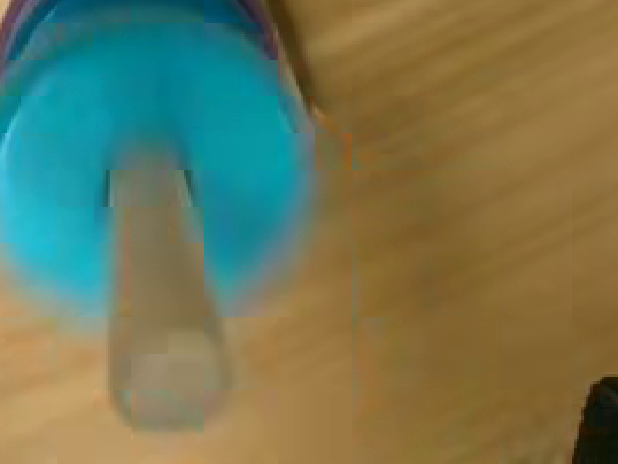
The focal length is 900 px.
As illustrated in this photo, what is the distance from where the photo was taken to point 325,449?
338 millimetres

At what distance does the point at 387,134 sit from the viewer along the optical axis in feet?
0.976

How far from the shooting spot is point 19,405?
305 mm

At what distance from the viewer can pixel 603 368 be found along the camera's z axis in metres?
0.352

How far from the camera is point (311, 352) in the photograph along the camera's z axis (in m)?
0.322

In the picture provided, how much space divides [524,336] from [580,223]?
1.79 inches

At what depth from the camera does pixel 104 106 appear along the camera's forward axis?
158 mm

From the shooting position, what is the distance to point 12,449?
311 millimetres

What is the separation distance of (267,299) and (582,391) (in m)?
0.128

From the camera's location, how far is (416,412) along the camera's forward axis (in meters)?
0.342

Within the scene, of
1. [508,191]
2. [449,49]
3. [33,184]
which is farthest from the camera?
[508,191]

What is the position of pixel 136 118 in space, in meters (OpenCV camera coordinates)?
(-0.031, -0.021, 0.159)

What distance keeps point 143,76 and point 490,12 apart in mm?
164

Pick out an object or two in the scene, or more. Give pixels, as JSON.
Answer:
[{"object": "peg", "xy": [159, 327]}, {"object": "light blue ring", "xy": [47, 171]}]

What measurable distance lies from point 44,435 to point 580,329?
0.638ft

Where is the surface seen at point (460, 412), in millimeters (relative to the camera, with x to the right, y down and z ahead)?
(54, 65, 346)

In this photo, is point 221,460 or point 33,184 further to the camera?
point 221,460

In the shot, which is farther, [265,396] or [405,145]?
[265,396]
